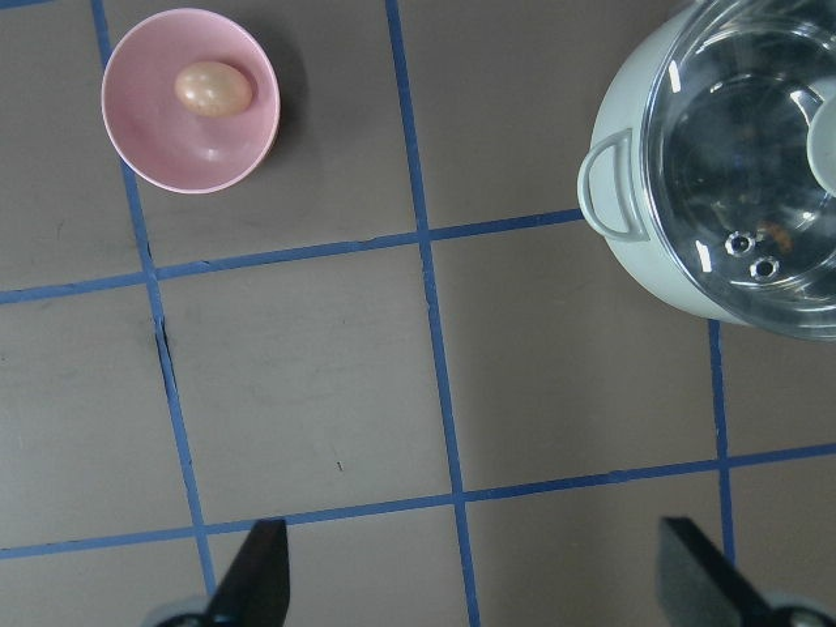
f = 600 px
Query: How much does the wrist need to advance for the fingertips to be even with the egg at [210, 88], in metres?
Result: 0.330 m
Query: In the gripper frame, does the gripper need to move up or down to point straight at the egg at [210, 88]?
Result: Up
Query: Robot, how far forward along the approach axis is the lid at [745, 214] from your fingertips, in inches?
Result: 12.4 in
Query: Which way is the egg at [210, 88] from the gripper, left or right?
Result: Left
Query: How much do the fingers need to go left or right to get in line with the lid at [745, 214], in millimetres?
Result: Right 237 mm
